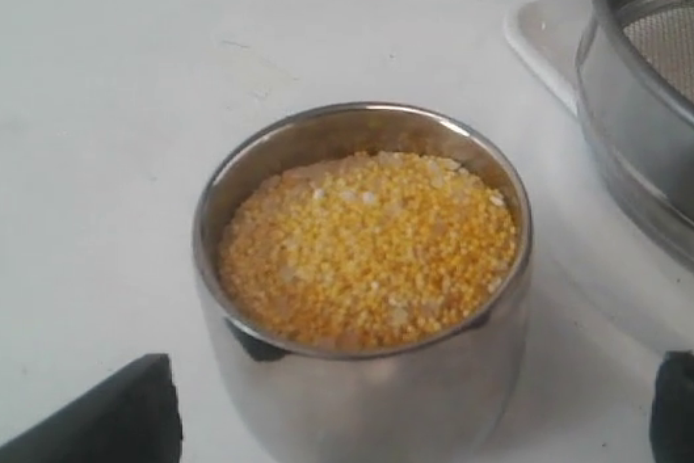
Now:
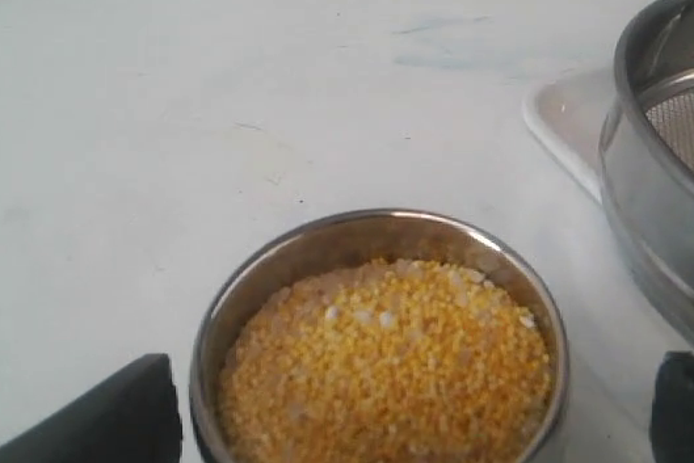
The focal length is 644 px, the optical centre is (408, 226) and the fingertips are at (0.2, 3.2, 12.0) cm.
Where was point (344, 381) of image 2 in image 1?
[331, 248]
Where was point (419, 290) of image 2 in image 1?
[398, 175]
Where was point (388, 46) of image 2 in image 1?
out of view
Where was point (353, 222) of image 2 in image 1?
[336, 115]
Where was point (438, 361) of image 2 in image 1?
[416, 230]
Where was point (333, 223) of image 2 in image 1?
[317, 116]
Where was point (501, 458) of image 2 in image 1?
[470, 309]
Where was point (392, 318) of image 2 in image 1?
[374, 196]
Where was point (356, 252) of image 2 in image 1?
[340, 146]
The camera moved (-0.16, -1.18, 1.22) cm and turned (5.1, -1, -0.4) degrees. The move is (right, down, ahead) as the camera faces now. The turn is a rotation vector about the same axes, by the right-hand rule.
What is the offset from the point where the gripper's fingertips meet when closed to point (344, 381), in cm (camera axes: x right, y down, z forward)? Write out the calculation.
In image 1: (331, 248)
Lens distortion: small
Without the rotation = (331, 248) rotated by (-5.1, 1, 0.4) degrees = (342, 305)
Disparity in y = 305 - 381 = -76 px
Pixels from centre = 305 - 226 = 79 px
Depth = (focal length × move down - pixels from centre × move ahead) / disparity = (644 × (-1.18) - 79 × 1.22) / (-76) = (-759.92 - 96.38) / (-76) = -856.3 / (-76) = 11.3 cm
Right of the camera = (x - centre x) × depth / focal length = (344 - 408) × 11.3 / 644 = -1.1 cm
Down from the camera = (y - centre y) × depth / focal length = (381 - 226) × 11.3 / 644 = 2.7 cm
Offset = (right, down, depth) - fingertips = (-1.1, 2.7, 11.3) - (0.2, 3.2, 12.0) = (-1.3, -0.5, -0.7) cm
Between the fingers? yes
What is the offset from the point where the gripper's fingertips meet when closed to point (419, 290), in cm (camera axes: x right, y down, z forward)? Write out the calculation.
In image 1: (398, 175)
Lens distortion: small
Without the rotation = (398, 175) rotated by (-5.1, 1, 0.4) degrees = (409, 232)
Disparity in y = 232 - 290 = -58 px
Pixels from centre = 232 - 226 = 6 px
Depth = (focal length × move down - pixels from centre × move ahead) / disparity = (644 × (-1.18) - 6 × 1.22) / (-58) = (-759.92 - 7.32) / (-58) = -767.24 / (-58) = 13.2 cm
Right of the camera = (x - centre x) × depth / focal length = (419 - 408) × 13.2 / 644 = 0.2 cm
Down from the camera = (y - centre y) × depth / focal length = (290 - 226) × 13.2 / 644 = 1.3 cm
Offset = (right, down, depth) - fingertips = (0.2, 1.3, 13.2) - (0.2, 3.2, 12.0) = (0.0, -1.9, 1.2) cm
Between the fingers? no
